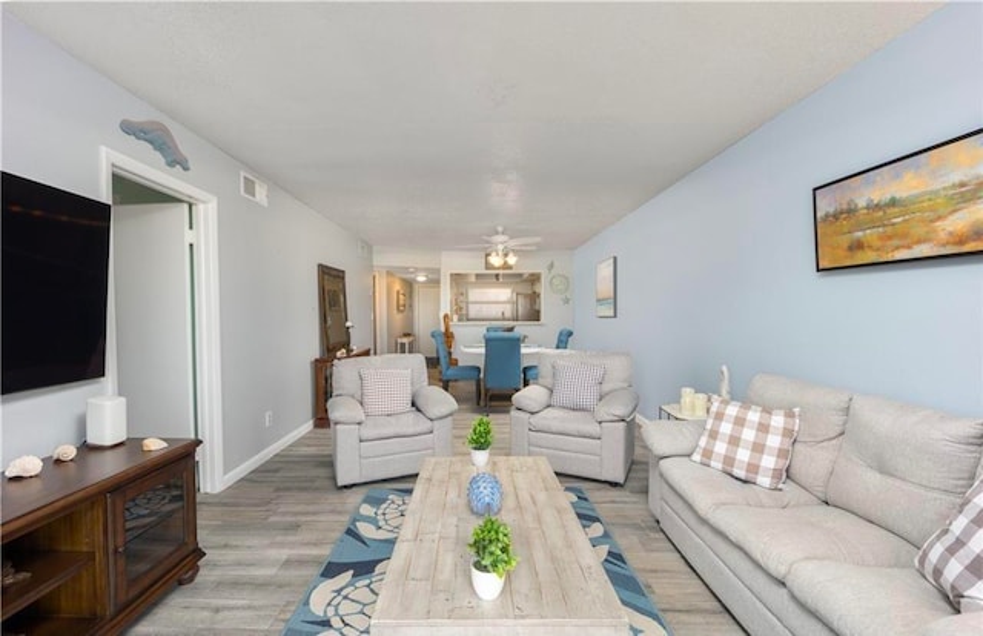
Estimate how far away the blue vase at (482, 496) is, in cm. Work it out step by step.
Edge pixels: (484, 471), (484, 516)
True size ≈ 19.5 cm
Size in the image = 516 − 471 = 45 px
Focal length ≈ 430 px
Distance = focal length × true size / size in the image = 430 × 19.5 / 45 = 186.3 cm
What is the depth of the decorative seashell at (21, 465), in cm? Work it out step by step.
Edge pixels: (5, 467), (43, 466)
True size ≈ 13.9 cm
Size in the image = √((43 − 5)² + (467 − 466)²) = 38 px
Distance = focal length × true size / size in the image = 430 × 13.9 / 38 = 157.3 cm
